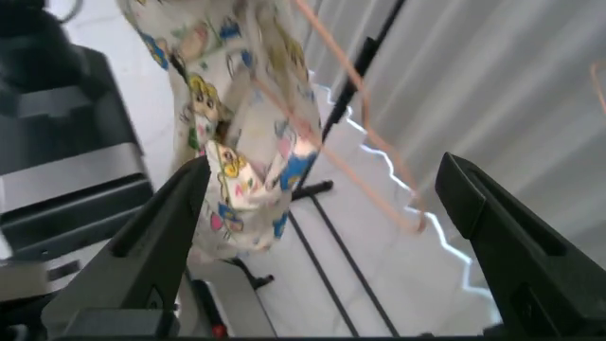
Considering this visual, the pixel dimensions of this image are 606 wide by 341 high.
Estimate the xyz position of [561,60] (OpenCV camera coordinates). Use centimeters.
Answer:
(80.4, -33.5, 92.8)

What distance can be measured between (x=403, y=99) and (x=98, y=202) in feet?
4.476

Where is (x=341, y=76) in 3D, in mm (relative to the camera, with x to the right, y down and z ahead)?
(232, -524, 1726)

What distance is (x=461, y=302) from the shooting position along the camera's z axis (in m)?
1.219

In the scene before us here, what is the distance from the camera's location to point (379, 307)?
3.666 ft

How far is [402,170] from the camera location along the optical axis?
1.547 m

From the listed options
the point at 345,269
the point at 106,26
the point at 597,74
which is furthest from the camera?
the point at 106,26

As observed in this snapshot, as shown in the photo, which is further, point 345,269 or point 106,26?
point 106,26

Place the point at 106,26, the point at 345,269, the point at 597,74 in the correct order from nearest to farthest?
the point at 597,74, the point at 345,269, the point at 106,26

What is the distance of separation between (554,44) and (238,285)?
1.272 meters

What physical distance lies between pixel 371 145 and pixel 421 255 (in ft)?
2.020

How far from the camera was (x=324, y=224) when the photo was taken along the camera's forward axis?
127.1 centimetres

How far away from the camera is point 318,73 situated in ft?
6.103

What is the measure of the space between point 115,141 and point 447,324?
49.98 inches

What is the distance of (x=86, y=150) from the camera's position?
15.01 inches

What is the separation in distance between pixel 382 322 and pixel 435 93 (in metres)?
0.954

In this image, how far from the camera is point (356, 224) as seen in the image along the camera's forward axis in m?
1.325

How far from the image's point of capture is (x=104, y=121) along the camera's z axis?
40.5 centimetres

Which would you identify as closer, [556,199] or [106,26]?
[556,199]

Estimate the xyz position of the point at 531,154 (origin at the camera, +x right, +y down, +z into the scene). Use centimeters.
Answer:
(80.1, -4.8, 104.3)

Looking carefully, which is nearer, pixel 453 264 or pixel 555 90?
pixel 555 90

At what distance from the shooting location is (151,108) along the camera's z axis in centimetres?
138.9

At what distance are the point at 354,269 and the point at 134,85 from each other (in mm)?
1296
